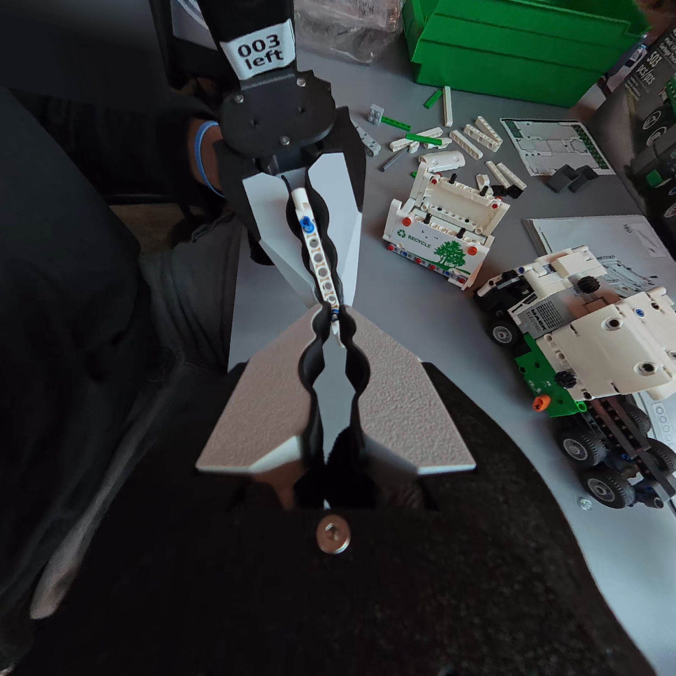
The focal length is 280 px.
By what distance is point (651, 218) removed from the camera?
14.86 inches

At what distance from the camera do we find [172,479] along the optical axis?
6.2 cm

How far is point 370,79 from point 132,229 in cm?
105.2

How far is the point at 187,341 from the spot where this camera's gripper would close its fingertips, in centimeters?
28.5

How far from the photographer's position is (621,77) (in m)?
0.504

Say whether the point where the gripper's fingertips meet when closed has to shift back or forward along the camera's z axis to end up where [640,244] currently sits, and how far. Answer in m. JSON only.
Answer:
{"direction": "forward", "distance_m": 0.202}

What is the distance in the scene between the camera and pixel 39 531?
22.7cm

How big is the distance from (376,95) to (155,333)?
44.5 cm

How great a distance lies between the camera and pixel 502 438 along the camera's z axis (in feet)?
0.232

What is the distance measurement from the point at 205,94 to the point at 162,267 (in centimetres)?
66.9

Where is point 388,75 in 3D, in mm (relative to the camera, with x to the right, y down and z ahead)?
(75, -394, 426)

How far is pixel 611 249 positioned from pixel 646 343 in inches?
9.47

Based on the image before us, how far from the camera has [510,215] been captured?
13.81 inches

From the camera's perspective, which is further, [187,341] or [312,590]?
[187,341]

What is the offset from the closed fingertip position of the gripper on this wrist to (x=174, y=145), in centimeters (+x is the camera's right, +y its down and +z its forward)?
(-15.8, -17.2, 12.3)

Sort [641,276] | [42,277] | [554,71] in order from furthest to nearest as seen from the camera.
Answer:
1. [554,71]
2. [641,276]
3. [42,277]

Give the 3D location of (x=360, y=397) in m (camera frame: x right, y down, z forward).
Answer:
(0.006, 0.017, 0.082)

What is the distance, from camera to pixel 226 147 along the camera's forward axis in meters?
0.177

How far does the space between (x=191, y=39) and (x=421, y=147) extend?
29.76 inches

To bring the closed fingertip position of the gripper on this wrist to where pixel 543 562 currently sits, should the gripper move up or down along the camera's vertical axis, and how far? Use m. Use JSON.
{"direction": "down", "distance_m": 0.054}

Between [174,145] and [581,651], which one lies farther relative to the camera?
[174,145]

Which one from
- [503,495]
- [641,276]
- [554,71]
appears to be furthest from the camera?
[554,71]

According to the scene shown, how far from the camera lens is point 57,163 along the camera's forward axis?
9.56 inches

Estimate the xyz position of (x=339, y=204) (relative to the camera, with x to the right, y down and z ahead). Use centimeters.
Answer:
(0.1, -8.0, 16.9)

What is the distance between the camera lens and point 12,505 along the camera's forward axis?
0.210 meters

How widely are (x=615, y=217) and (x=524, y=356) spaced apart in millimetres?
284
